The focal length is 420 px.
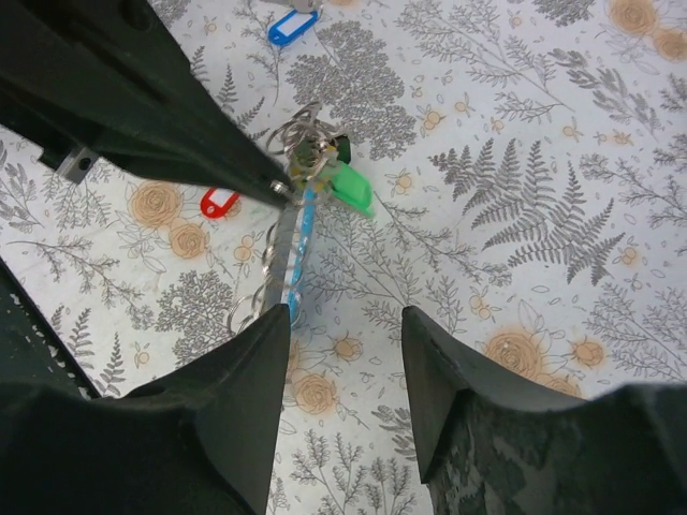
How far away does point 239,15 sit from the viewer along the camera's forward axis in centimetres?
35.2

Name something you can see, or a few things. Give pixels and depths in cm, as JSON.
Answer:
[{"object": "red tag", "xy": [218, 202], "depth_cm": 31.7}, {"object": "green-tagged key", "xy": [349, 188], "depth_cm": 29.6}, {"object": "blue tag", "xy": [290, 26], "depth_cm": 34.5}]

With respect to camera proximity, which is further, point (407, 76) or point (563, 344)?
point (407, 76)

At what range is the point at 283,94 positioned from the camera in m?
0.338

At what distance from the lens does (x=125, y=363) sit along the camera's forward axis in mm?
296

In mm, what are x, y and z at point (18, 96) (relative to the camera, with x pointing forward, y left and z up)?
(136, 107, 54)

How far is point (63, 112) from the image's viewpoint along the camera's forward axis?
148mm

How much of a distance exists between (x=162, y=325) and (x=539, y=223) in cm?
28.8

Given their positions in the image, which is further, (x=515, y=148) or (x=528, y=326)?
(x=515, y=148)

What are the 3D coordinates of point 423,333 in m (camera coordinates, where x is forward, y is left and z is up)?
(0.114, -0.021, -0.019)

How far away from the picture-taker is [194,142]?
0.150 meters

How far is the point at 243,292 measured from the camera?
1.004 ft

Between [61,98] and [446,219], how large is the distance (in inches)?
9.85

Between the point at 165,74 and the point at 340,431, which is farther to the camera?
the point at 340,431

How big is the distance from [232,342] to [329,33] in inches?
12.71

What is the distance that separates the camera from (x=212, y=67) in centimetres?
34.3

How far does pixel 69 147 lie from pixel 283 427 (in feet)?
0.690

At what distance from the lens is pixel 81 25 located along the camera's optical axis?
127mm
